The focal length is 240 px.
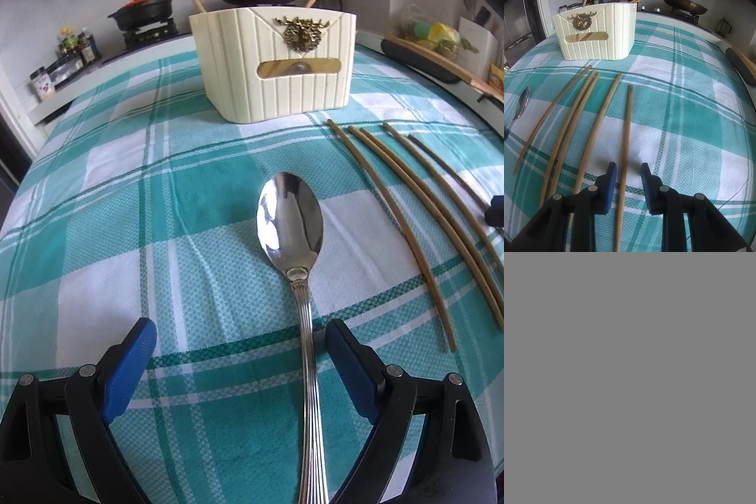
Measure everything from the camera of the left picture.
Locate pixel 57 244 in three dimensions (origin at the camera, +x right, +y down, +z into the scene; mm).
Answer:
(-176, -8, 165)

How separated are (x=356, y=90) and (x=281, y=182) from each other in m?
0.27

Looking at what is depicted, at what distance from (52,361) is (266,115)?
29.0cm

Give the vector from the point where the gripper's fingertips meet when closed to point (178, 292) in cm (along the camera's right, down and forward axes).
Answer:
(-3.6, -1.3, 0.6)

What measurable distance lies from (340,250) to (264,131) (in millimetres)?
143

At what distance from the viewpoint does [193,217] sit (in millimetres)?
164

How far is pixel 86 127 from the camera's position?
292 millimetres

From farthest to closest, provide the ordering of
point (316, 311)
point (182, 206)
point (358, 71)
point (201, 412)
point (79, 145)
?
point (358, 71), point (79, 145), point (182, 206), point (316, 311), point (201, 412)

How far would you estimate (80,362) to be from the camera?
0.11 meters

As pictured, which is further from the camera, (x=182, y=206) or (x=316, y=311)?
(x=182, y=206)

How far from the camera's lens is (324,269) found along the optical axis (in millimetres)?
137

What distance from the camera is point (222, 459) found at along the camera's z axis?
0.09 meters

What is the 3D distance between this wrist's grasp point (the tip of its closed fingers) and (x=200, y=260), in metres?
0.04

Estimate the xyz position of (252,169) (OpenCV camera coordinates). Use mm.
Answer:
(1, -66, 185)

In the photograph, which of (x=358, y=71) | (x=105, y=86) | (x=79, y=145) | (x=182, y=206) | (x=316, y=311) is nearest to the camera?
(x=316, y=311)

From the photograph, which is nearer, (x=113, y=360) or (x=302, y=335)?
(x=113, y=360)

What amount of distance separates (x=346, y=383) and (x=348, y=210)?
11.4 cm

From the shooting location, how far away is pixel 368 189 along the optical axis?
0.547 ft

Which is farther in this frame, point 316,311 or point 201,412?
point 316,311

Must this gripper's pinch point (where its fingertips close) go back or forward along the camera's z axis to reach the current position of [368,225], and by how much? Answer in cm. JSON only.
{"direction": "forward", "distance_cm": 2.0}

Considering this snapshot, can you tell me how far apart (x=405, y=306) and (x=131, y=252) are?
0.596ft

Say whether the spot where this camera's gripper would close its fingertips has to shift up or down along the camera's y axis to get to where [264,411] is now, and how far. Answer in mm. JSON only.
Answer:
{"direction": "down", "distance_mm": 41}

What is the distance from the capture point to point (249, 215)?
16.1 centimetres

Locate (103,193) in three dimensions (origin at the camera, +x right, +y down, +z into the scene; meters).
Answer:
(-0.140, -0.057, 0.190)

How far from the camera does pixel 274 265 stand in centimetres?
13.8

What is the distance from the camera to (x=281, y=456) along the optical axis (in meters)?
0.09

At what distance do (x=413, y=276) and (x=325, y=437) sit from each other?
0.11 metres
